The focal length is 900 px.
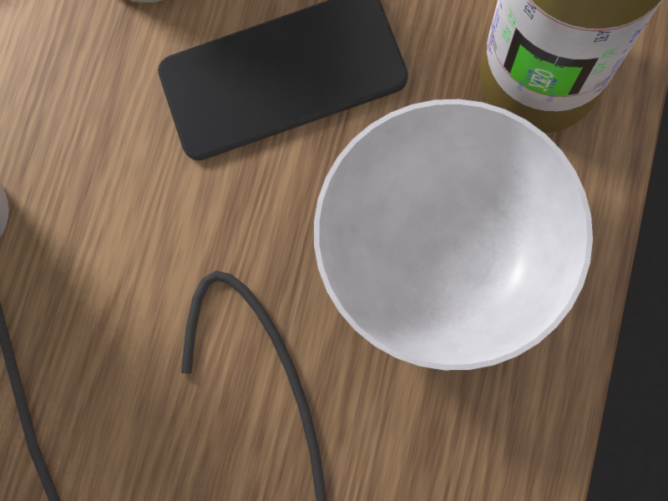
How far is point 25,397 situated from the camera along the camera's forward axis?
54.2 cm

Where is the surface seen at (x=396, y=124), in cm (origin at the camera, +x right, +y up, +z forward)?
(3.6, 7.2, 51.4)

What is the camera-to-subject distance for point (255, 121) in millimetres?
561

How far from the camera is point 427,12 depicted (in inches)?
22.73

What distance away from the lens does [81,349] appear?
1.799 ft

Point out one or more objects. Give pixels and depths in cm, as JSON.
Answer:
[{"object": "phone", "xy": [280, 75], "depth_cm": 56.6}, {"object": "bowl", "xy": [452, 235], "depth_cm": 54.4}]

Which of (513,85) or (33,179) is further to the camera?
(33,179)

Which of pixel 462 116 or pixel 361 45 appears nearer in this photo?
pixel 462 116

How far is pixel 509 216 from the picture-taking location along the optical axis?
0.541 metres

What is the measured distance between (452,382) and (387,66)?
0.200 meters

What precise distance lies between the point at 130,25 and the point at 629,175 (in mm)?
333

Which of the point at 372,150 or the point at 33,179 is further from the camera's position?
the point at 33,179

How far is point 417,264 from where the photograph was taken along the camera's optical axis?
0.542 m

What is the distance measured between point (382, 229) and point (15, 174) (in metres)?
0.237

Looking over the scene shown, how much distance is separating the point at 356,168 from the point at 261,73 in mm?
99

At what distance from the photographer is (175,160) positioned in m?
0.568

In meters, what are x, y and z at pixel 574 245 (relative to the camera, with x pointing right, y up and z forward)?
(0.134, 0.003, 0.500)

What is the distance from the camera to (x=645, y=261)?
54.41 inches
